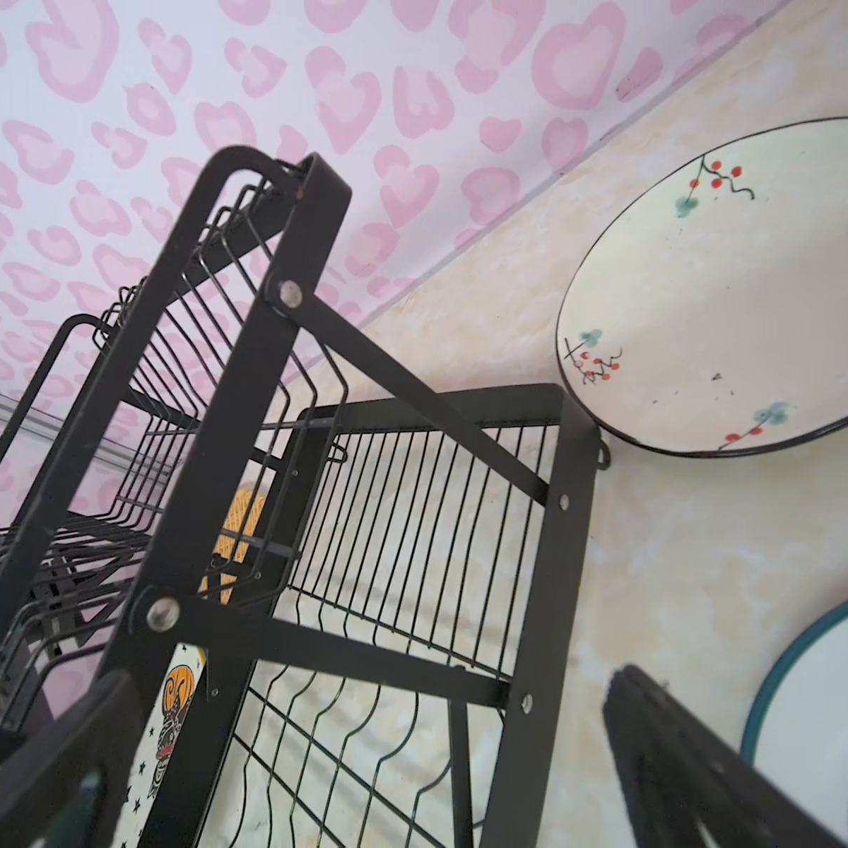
[request] The sprig-painted cream plate located at [792, 278] is the destination. Which way should the dish rack located at [345, 543] be pushed: left or right?
[reply] Right
[request] Suppose the sprig-painted cream plate located at [792, 278] doesn't move. Would the dish rack located at [345, 543] have to travel farther from the camera or closer to the camera to reach it?
[reply] Closer
[request] With respect to the picture, does the sprig-painted cream plate located at [792, 278] head down or up to reach the dish rack located at [345, 543]?
[reply] Down
